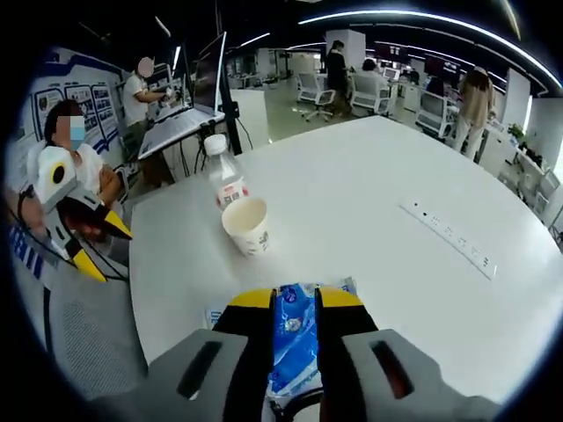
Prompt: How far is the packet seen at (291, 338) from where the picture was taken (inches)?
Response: approx. 6.5 in

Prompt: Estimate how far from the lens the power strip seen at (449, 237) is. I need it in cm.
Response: approx. 27.5 cm

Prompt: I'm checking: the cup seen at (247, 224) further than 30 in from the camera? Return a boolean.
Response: false

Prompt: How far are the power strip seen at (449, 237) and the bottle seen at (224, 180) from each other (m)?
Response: approx. 0.432 m

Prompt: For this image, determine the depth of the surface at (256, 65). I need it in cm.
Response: approx. 419.3 cm

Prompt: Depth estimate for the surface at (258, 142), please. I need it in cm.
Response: approx. 205.1 cm

